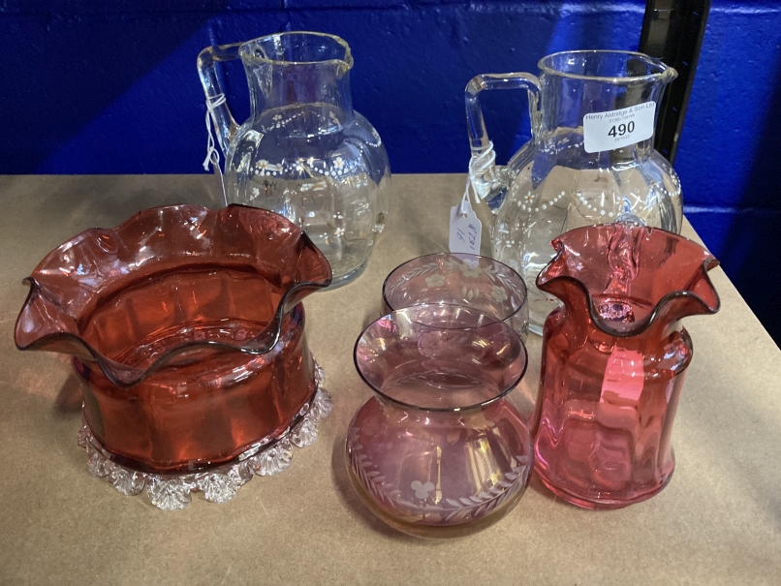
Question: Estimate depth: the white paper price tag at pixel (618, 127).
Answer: 644 millimeters

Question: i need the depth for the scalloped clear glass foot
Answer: 579 millimeters

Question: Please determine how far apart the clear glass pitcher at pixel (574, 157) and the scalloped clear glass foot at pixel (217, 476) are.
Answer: 314 millimeters

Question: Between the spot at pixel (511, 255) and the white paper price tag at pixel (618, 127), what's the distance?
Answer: 128 millimeters

